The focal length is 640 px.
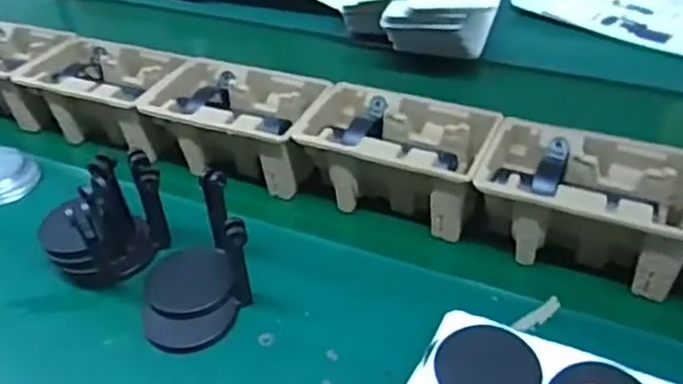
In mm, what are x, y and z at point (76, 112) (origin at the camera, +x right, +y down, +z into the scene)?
(-390, -116, 944)

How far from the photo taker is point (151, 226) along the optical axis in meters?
0.766

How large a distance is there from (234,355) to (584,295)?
391 mm

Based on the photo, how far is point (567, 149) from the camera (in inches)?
28.43

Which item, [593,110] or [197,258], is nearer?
[197,258]

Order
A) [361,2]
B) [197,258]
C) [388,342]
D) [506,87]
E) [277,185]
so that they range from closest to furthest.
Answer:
[388,342]
[197,258]
[277,185]
[361,2]
[506,87]

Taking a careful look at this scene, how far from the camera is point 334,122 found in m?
0.861

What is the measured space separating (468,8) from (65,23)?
98.5 cm

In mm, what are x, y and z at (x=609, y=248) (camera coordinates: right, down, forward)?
(287, 60, 688)

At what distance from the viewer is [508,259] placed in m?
0.742

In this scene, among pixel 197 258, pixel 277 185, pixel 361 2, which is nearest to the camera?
pixel 197 258

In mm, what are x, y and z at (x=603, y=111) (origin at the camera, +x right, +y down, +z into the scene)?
(473, -145, 1162)

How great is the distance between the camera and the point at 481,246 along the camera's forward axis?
756 mm

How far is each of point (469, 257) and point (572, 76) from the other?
0.585m

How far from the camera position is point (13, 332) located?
2.293 ft

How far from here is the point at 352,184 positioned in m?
0.795

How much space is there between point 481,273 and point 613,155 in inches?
7.87

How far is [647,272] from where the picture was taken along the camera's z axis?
658 mm

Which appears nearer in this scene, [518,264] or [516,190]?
[516,190]

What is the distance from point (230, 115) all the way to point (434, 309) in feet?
1.163

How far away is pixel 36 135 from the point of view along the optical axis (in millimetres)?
1029

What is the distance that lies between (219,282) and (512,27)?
0.816m
